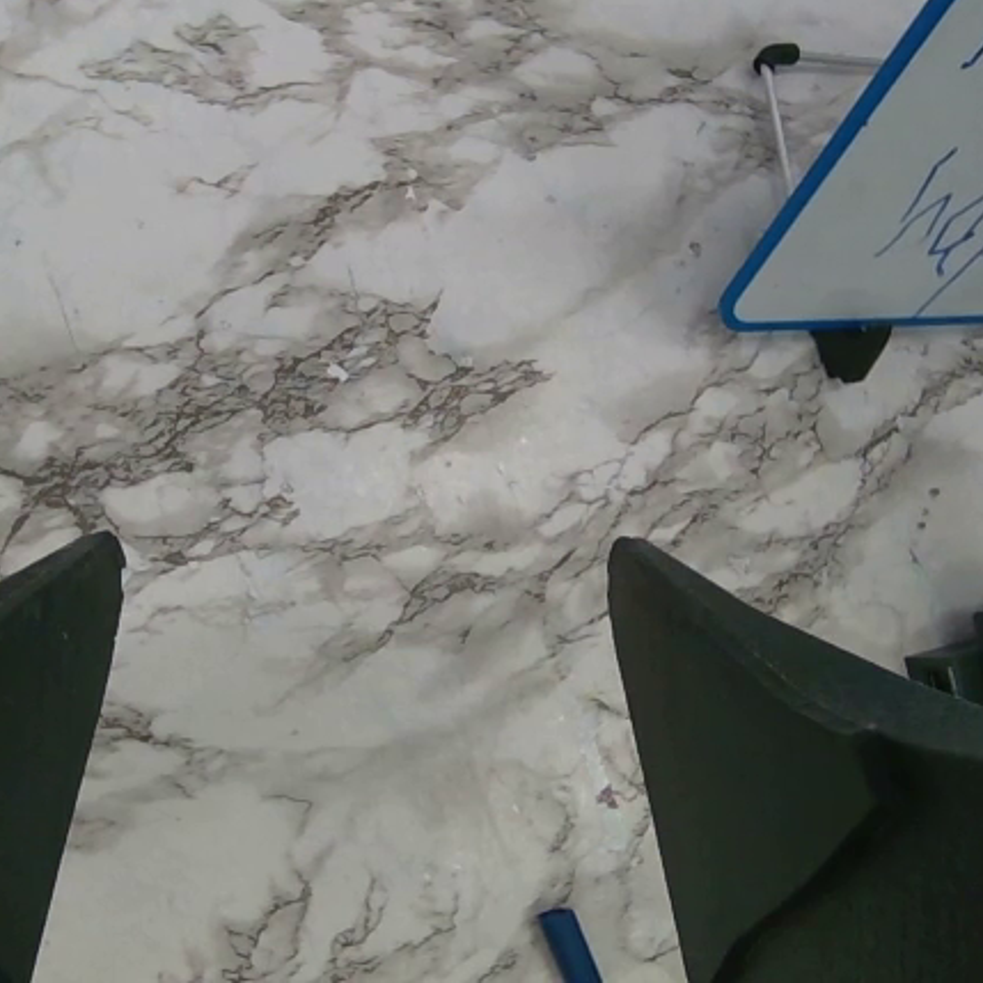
What distance lies between the whiteboard at (938, 214) and the tips of the gripper? Use centimeters. Round it. Estimated at 32 cm.
